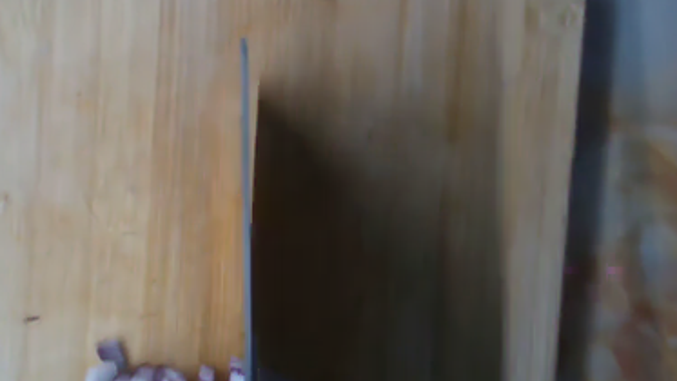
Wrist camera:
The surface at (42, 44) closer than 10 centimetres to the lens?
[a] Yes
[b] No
[b]
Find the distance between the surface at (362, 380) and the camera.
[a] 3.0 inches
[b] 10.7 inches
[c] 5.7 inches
[b]
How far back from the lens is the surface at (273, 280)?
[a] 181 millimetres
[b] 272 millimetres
[b]
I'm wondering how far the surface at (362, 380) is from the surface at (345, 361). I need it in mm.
8 millimetres
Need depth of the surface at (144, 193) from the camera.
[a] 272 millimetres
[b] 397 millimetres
[a]
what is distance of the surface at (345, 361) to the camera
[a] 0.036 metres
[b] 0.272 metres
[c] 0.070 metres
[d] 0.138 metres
[b]
